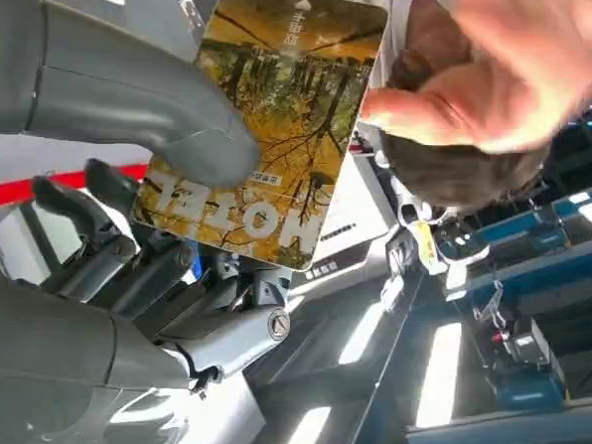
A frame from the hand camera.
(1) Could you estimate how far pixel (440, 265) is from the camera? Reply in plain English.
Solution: The distance between the lens and pixel (440, 265) is 7.0 feet.
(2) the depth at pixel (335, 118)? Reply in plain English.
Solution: From the look of it, pixel (335, 118) is 0.4 feet from the camera.
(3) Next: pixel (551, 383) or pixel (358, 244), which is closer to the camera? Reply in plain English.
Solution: Between pixel (551, 383) and pixel (358, 244), the one closer to the camera is pixel (551, 383).
